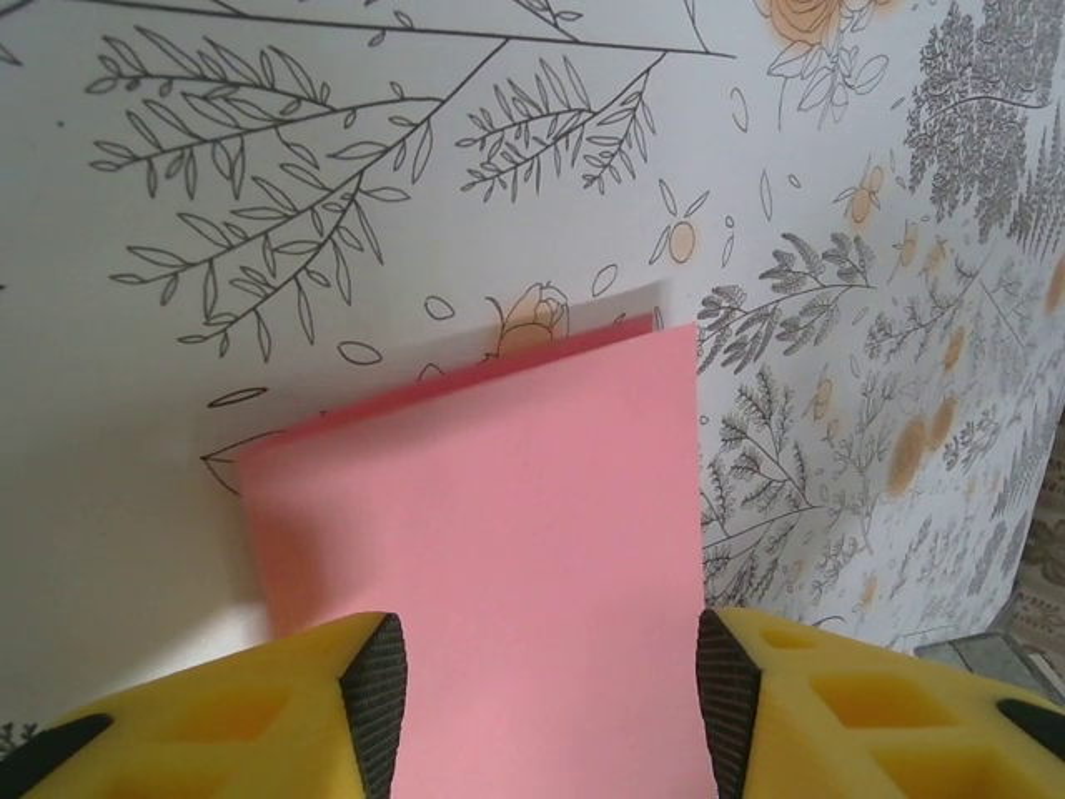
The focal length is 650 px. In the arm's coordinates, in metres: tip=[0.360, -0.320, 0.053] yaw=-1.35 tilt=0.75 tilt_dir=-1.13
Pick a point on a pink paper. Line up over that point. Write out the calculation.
Pink paper: pixel (500, 533)
Going straight down, the gripper lands at: (481, 590)
Offset right in the picture ≈ 0.005 m
Offset up in the picture ≈ 0.008 m
Picture right, in the arm's axes = (cos(yaw), sin(yaw)) = (cos(-1.35), sin(-1.35)) = (0.219, -0.976)
Picture up, in the arm's axes = (-sin(yaw), cos(yaw)) = (0.976, 0.219)
Move = offset right * picture right + offset up * picture up = 0.005 * (0.219, -0.976) + 0.008 * (0.976, 0.219) = (0.009, -0.003) m
Goal = tip + move = (0.360, -0.320) + (0.009, -0.003) = (0.369, -0.323) m
Distance to move = sqrt(0.009^2 + (-0.003)^2) = 0.009 m
Already lined up (within 0.02 m)? 0.009 < 0.02, so yes
